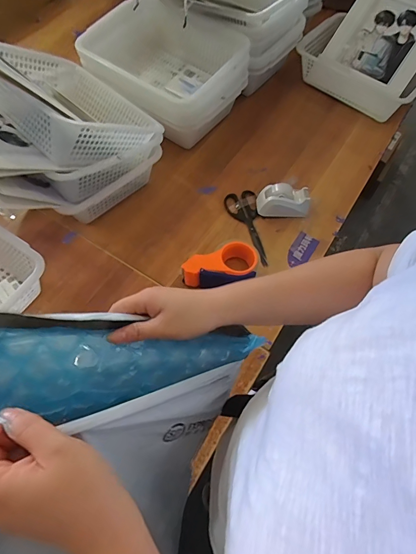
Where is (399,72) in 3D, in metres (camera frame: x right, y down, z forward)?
(0.596, -0.639, 1.089)

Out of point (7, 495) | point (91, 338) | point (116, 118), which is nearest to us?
point (7, 495)

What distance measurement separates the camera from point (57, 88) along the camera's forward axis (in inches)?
34.15

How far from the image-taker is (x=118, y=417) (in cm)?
32.4

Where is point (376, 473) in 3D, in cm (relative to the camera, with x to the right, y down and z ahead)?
(9.0, 10.5, 19.4)

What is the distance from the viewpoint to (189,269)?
724 mm

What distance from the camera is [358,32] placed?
0.980 meters

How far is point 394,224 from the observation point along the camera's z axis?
178.5cm

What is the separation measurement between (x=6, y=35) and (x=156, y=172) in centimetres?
80.5

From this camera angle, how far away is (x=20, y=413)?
27.2cm

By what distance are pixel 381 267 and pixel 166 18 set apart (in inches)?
32.35

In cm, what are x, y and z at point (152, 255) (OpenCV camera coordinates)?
(-12.3, -5.0, 81.8)

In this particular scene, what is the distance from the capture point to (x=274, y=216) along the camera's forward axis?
32.98 inches

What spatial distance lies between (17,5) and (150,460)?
139.9 centimetres

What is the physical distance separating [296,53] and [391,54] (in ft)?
0.888

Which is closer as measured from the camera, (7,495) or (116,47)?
(7,495)

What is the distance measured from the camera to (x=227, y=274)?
2.374 feet

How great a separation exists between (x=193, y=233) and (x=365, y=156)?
513 mm

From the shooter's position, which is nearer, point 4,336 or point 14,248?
point 4,336

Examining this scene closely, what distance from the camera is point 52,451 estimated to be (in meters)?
0.249

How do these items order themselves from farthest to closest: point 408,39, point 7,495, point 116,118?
point 408,39, point 116,118, point 7,495

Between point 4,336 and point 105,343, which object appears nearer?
point 4,336

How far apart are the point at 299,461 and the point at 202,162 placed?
795 mm
